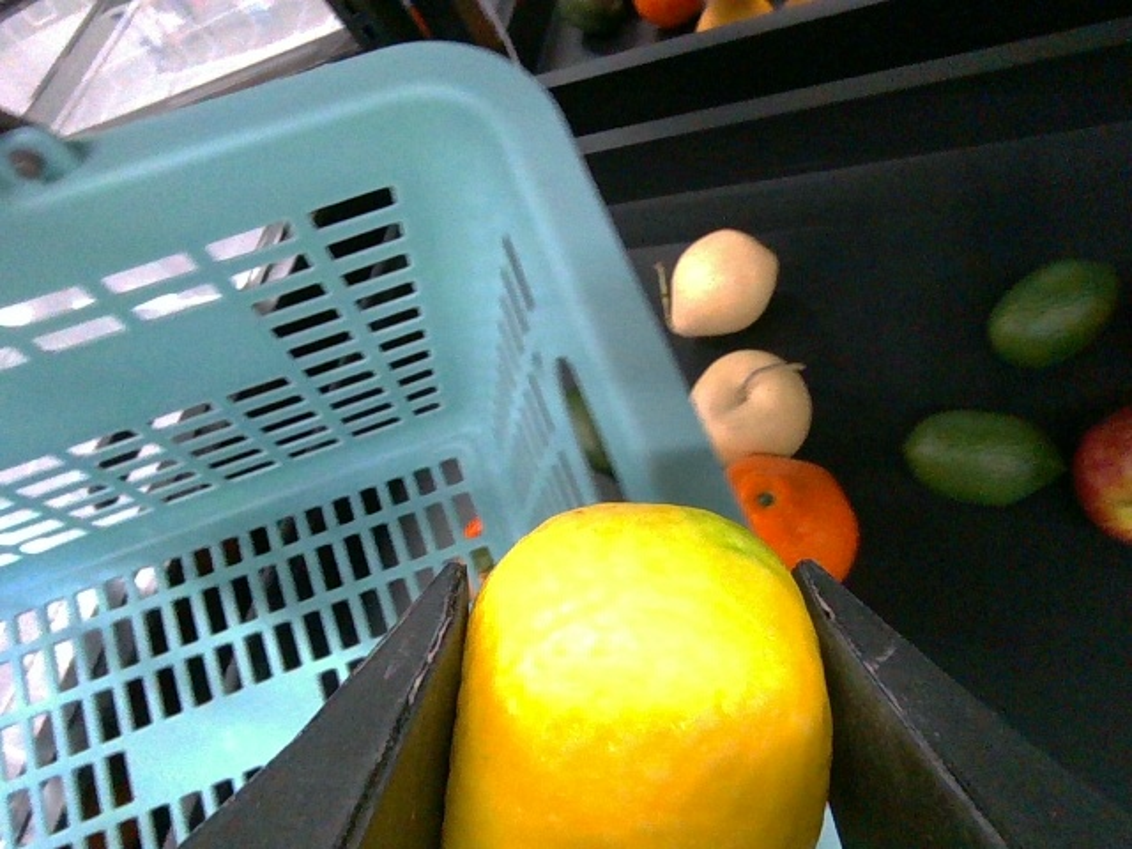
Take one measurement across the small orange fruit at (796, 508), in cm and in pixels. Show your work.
Physical size: about 8.9 cm
Opposite edges: (763, 455), (842, 581)
Size in the image = sqrt((842 - 763)^2 + (581 - 455)^2) = 149 px
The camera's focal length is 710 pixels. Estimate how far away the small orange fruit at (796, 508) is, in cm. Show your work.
Depth = focal length * physical size / size in the image = 710 * 8.9 / 149 = 42.4 cm
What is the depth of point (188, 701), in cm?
31.7
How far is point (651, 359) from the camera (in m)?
0.158
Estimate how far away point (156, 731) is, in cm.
31.3
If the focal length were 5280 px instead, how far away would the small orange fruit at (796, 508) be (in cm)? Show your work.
Depth = focal length * physical size / size in the image = 5280 * 8.9 / 149 = 315.4 cm
